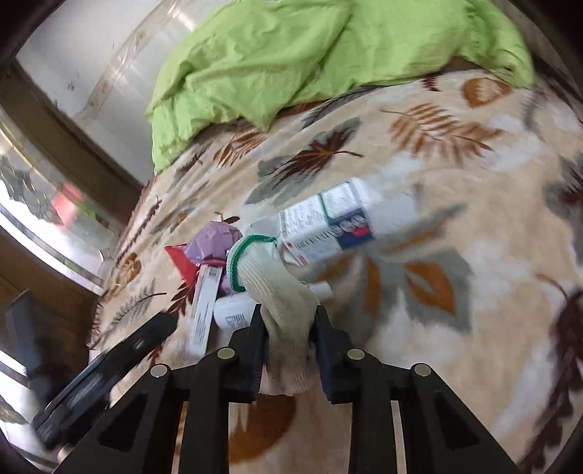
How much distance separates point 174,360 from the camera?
203mm

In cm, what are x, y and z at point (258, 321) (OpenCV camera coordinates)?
(-1.4, 3.4, 10.4)

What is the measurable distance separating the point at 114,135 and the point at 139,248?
2.740ft

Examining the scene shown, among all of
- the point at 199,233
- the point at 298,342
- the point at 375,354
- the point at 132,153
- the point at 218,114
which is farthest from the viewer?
the point at 132,153

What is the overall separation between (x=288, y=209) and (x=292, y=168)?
0.11m

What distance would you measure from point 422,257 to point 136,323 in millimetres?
373

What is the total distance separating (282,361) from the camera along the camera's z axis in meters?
0.10

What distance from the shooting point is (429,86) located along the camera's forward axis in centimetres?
24.1

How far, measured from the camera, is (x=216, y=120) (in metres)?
0.39

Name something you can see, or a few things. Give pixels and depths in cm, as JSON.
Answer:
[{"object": "white knit glove", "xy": [276, 287], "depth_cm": 11.4}, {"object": "larger medicine box", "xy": [328, 226], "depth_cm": 16.6}]

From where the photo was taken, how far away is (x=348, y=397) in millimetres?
65

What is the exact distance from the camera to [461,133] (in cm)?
17.0

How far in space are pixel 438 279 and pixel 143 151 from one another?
1.20 m

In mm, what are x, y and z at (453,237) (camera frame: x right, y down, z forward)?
(126, -11, 136)

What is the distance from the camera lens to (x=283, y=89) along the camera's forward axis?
1.090 feet

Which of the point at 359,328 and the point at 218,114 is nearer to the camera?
the point at 359,328

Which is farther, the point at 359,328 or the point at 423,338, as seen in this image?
the point at 359,328

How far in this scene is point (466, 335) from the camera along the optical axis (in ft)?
0.33
